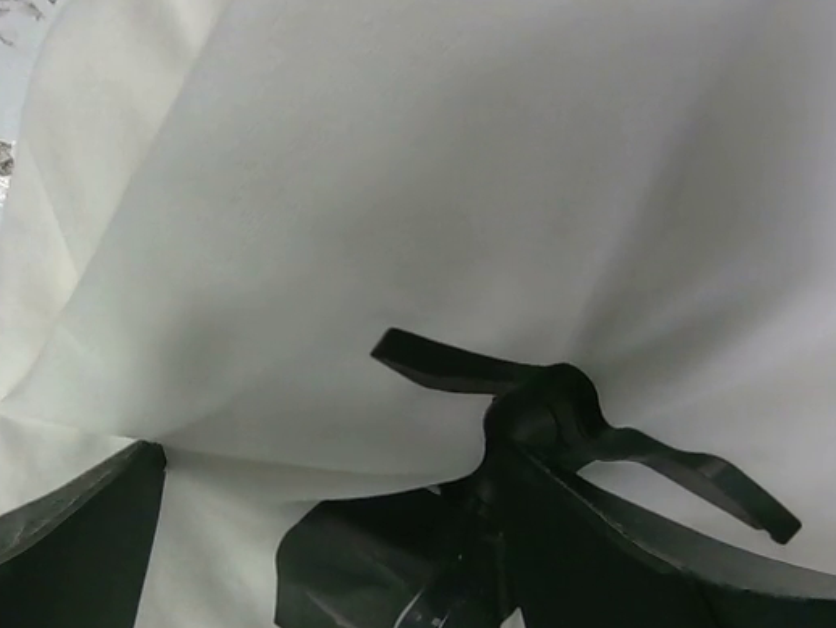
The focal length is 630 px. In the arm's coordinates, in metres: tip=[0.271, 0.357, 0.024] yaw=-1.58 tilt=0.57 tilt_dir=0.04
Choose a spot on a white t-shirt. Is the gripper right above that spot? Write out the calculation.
White t-shirt: at (468, 173)
Spot straight below the gripper: (326, 456)
Error right in the picture ≈ 0.029 m
Error up in the picture ≈ 0.063 m
Picture right, in the arm's axes = (cos(yaw), sin(yaw)) = (cos(-1.58), sin(-1.58)) = (-0.009, -1.000)
Picture up, in the arm's axes = (-sin(yaw), cos(yaw)) = (1.000, -0.009)
Move = error right × picture right + error up × picture up = 0.029 × (-0.009, -1.000) + 0.063 × (1.000, -0.009) = (0.063, -0.030) m
Target = tip + move = (0.271, 0.357) + (0.063, -0.030) = (0.334, 0.327) m
Length of the move = √(0.063² + (-0.030)²) = 0.070 m
Lined up (within 0.02 m)? 0.070 ≥ 0.02, so no
